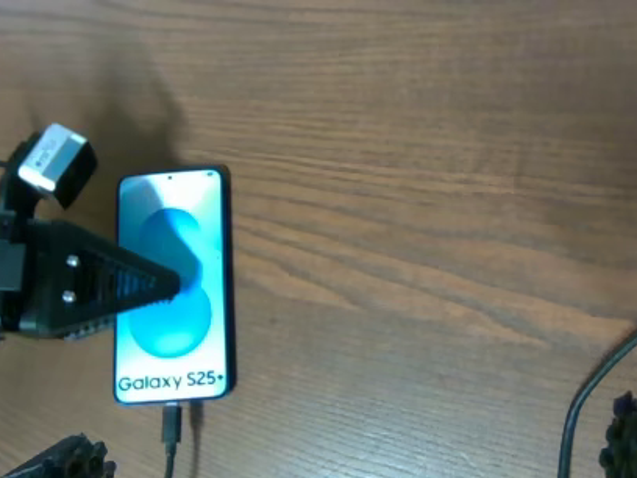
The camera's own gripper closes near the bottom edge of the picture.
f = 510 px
[INFO] the phone at (x=174, y=335) approach depth from the fingertips: 21.6 cm
[INFO] the phone at (x=174, y=335) L/R of the fingertips: left
